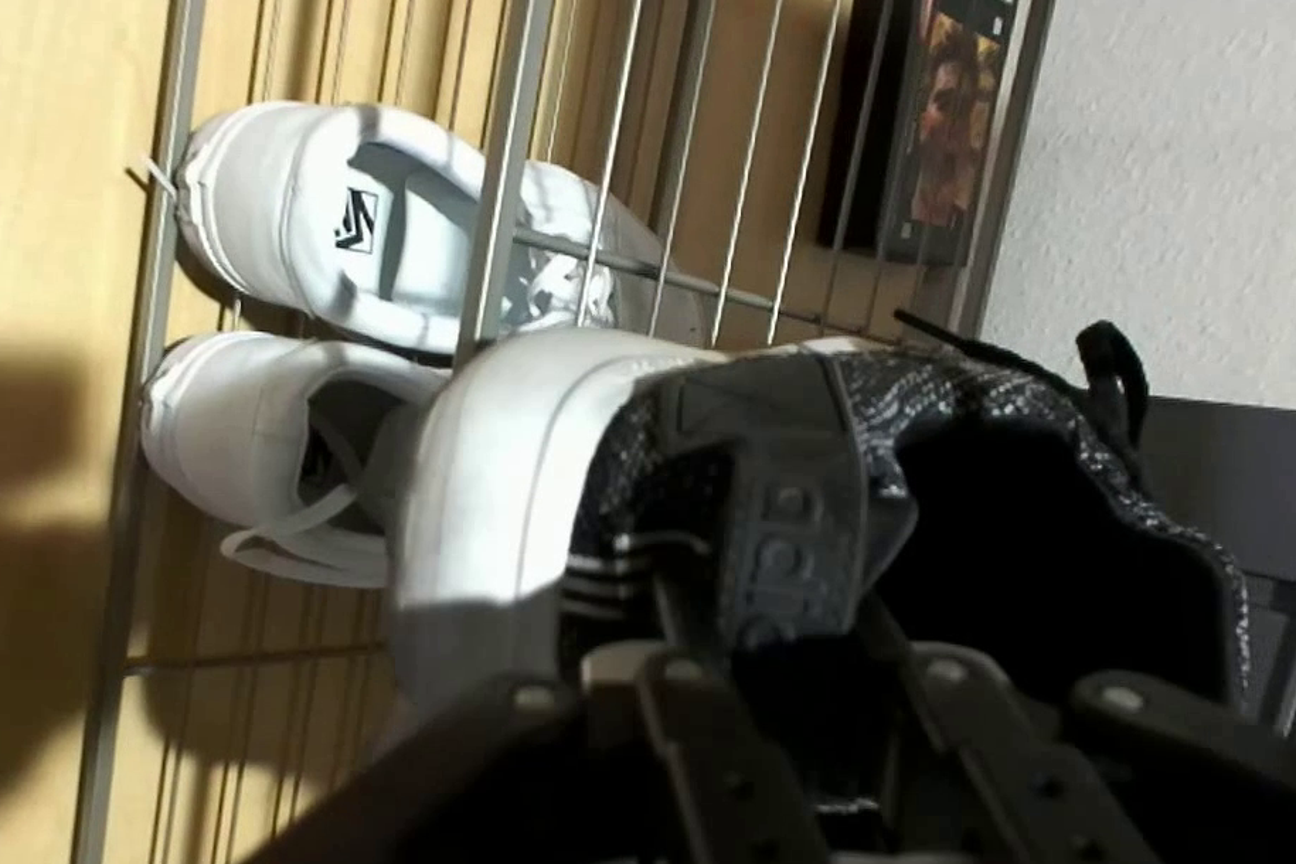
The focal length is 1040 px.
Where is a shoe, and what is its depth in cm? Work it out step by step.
Position in the image: (279, 415)
Endpoints: (243, 562), (309, 341)
Size in the image = sqrt((309 - 243)^2 + (562 - 341)^2) = 231 px
True size: about 8.9 cm
Depth = focal length * true size / size in the image = 1040 * 8.9 / 231 = 40.1 cm
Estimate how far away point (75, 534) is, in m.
0.438
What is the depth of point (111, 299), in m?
0.426
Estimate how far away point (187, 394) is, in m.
0.403
